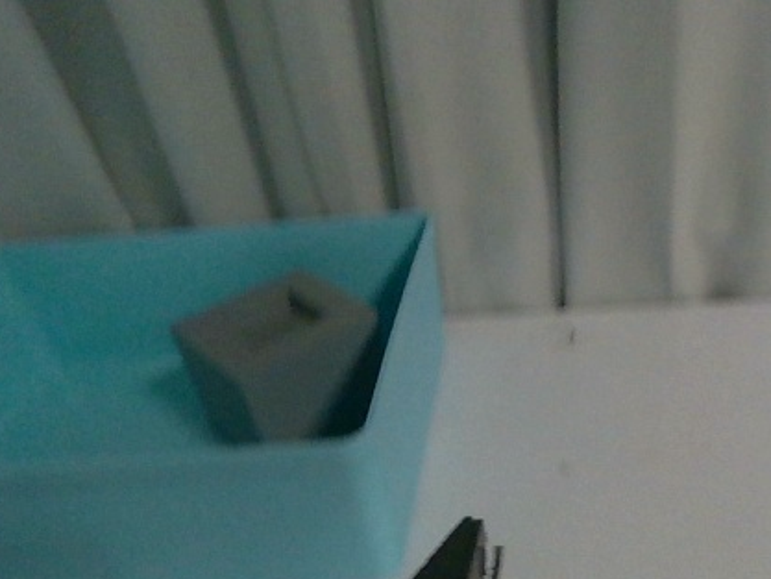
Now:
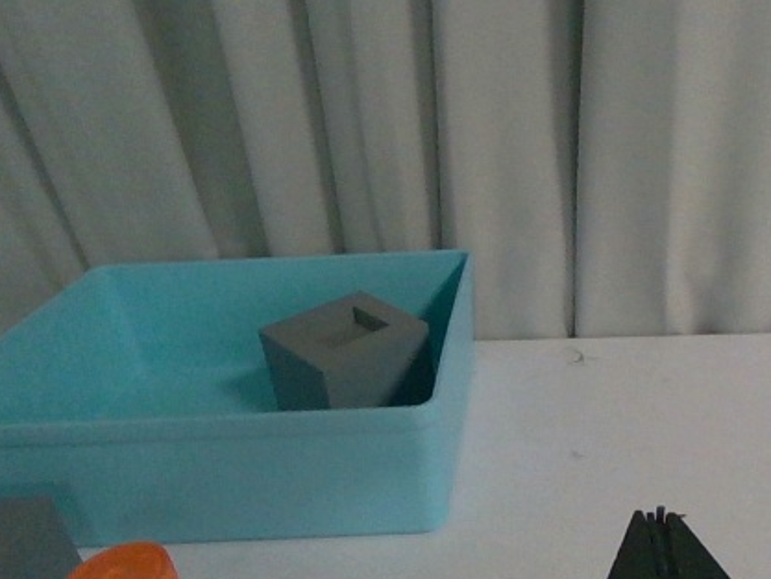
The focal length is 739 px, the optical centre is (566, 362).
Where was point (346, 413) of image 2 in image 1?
[252, 451]
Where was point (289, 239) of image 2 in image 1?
[214, 204]
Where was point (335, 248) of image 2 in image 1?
[271, 212]
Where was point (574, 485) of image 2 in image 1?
[562, 508]
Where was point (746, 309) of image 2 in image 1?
[768, 268]
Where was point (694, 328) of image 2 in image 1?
[706, 290]
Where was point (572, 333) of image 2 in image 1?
[561, 301]
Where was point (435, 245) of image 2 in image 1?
[391, 206]
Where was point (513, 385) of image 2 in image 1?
[491, 374]
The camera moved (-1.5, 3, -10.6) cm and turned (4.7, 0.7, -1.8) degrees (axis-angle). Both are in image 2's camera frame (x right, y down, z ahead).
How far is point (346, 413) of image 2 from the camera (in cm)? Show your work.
In image 1: (252, 451)
Lens distortion: small
With the camera's turn undone = (252, 451) rotated by (-4.7, -0.7, 1.8) degrees = (233, 504)
Parallax in x = 233 - 346 = -113 px
Pixels from centre = 233 - 566 = -333 px
Depth = (focal length * move right - pixels from centre * move ahead) / parallax = (739 * (-1.5) - (-333) * (-10.6)) / (-113) = (-1108.5 - 3529.8) / (-113) = -4638.3 / (-113) = 41.0 cm
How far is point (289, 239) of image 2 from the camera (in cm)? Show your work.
In image 1: (214, 204)
Lens distortion: small
With the camera's turn undone = (214, 204) rotated by (-4.7, -0.7, 1.8) degrees = (212, 255)
Parallax in x = 212 - 289 = -77 px
Pixels from centre = 212 - 566 = -354 px
Depth = (focal length * move right - pixels from centre * move ahead) / parallax = (739 * (-1.5) - (-354) * (-10.6)) / (-77) = (-1108.5 - 3752.4) / (-77) = -4860.9 / (-77) = 63.1 cm
